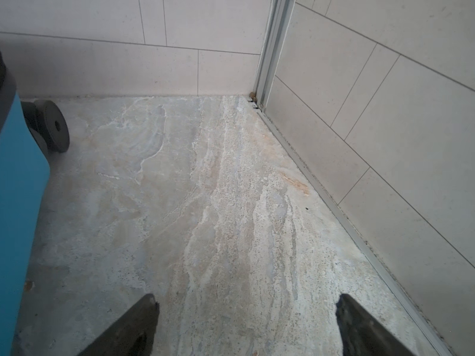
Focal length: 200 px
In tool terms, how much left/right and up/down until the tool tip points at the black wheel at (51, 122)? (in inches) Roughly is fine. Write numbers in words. nine inches to the left, two inches up
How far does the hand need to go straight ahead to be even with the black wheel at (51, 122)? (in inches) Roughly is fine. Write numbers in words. eight inches
